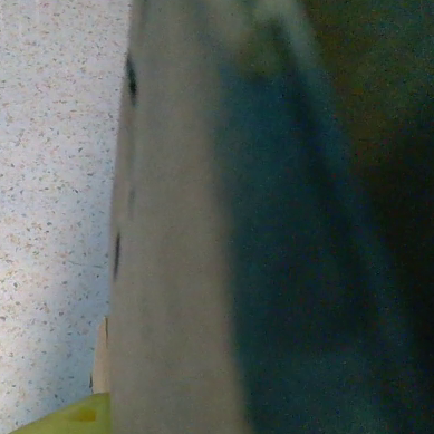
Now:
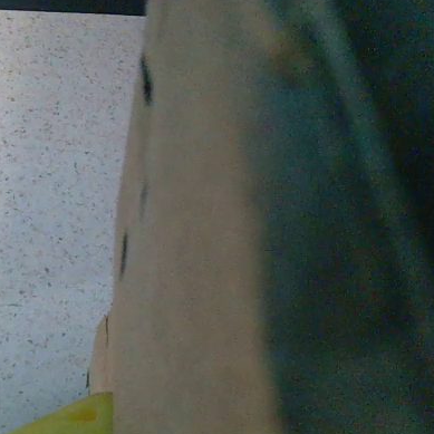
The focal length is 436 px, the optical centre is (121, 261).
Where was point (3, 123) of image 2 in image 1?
[112, 99]
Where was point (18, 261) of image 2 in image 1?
[108, 226]
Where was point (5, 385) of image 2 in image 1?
[78, 339]
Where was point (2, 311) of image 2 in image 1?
[86, 271]
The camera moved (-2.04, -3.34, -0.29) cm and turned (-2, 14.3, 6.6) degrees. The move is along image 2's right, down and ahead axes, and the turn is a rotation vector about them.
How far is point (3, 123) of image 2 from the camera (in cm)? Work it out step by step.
Same point in image 1: (112, 99)
Lens distortion: small
Without the rotation = (112, 99) rotated by (2, -14.3, -6.6) degrees = (-21, 83)
Parallax in y = 83 - 123 = -40 px
Pixels from centre = 83 - 261 = -178 px
Depth = (focal length * move down - pixels from centre * move ahead) / parallax = (436 * (-3.34) - (-178) * (-0.29)) / (-40) = (-1456.24 - 51.62) / (-40) = -1507.86 / (-40) = 37.7 cm
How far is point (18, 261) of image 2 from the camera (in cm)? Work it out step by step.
Same point in image 1: (108, 226)
Lens distortion: small
Without the rotation = (108, 226) rotated by (2, -14.3, -6.6) degrees = (-9, 217)
Parallax in y = 217 - 261 = -44 px
Pixels from centre = 217 - 261 = -44 px
Depth = (focal length * move down - pixels from centre * move ahead) / parallax = (436 * (-3.34) - (-44) * (-0.29)) / (-44) = (-1456.24 - 12.76) / (-44) = -1469 / (-44) = 33.4 cm
